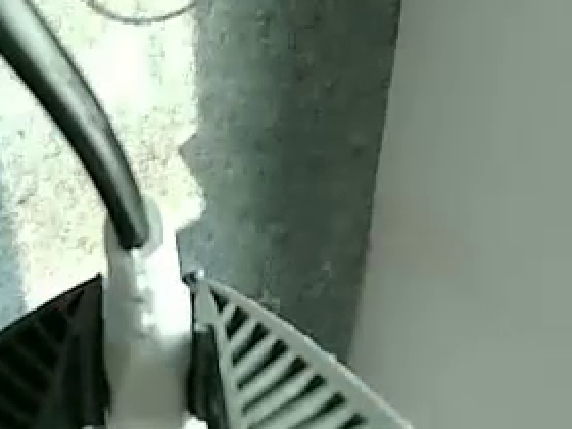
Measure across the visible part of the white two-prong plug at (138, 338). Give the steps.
Real size ≈ 1.1 cm
Edge pixels: (102, 337), (190, 341)
Apparent size = √((190 - 102)² + (341 - 337)²) = 88 px
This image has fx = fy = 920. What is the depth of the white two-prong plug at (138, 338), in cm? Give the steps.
Distance = focal length × real size / apparent size = 920 × 1.1 / 88 = 11.5 cm
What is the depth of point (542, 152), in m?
0.438
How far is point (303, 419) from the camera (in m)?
0.098
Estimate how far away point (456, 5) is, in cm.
44.0
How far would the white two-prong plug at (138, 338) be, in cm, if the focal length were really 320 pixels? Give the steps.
Distance = focal length × real size / apparent size = 320 × 1.1 / 88 = 4.0 cm
